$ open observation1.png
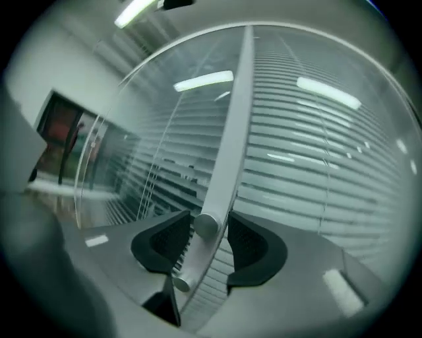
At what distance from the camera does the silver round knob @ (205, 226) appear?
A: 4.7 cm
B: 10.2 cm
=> B: 10.2 cm
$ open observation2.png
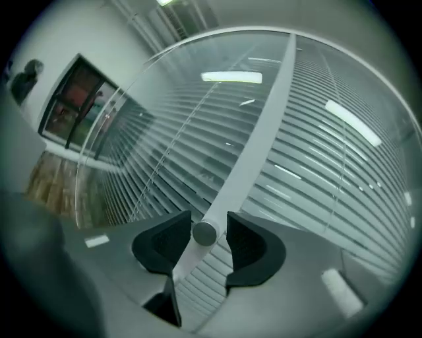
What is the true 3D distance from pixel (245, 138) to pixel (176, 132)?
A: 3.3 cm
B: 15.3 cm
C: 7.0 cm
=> B: 15.3 cm
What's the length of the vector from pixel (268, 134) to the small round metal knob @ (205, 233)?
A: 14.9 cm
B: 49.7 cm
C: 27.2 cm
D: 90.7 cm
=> A: 14.9 cm
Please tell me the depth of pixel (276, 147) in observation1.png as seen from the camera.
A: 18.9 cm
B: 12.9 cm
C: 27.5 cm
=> B: 12.9 cm
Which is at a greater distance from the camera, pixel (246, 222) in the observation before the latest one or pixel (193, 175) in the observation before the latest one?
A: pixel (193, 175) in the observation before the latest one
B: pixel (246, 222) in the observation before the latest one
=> A: pixel (193, 175) in the observation before the latest one
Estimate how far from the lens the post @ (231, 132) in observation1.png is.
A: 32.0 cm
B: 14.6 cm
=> B: 14.6 cm
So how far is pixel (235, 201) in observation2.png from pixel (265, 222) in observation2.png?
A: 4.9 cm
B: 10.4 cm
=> A: 4.9 cm
